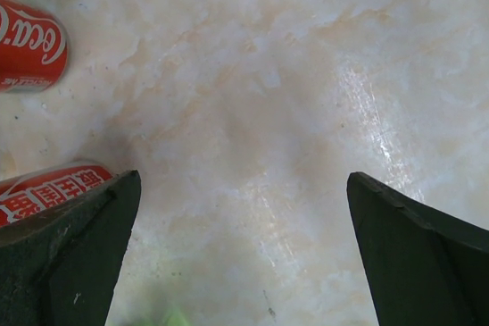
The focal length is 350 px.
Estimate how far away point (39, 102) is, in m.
0.271
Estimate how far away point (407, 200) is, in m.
0.108
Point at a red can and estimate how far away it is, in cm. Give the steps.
Position in the image: (17, 44)
Opposite edges: (17, 2), (17, 91)
Span in the image = 91 − 2 = 89 px
Real span ≈ 5.7 cm
Distance = focal length × real span ÷ span in the image = 350 × 5.7 ÷ 89 = 22.4 cm
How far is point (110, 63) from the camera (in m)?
0.262
